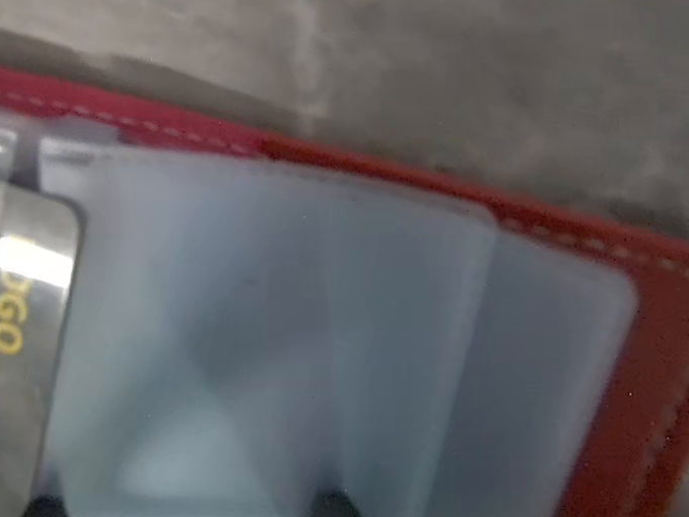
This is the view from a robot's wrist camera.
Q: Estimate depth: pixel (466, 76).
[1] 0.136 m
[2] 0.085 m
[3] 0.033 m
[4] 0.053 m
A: [2] 0.085 m
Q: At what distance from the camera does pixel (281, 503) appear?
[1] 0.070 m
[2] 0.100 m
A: [2] 0.100 m
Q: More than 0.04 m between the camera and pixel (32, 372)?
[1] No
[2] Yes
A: [2] Yes
